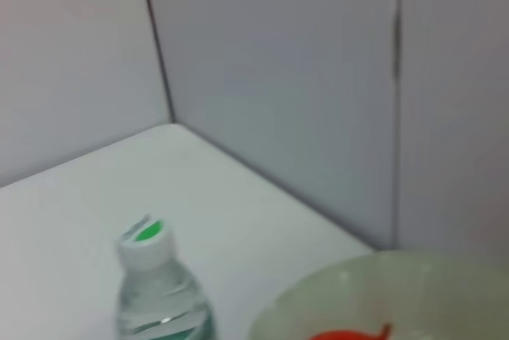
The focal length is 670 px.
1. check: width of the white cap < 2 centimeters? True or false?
false
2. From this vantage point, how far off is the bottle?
roughly 37.6 centimeters
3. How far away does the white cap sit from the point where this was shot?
roughly 35.5 centimeters
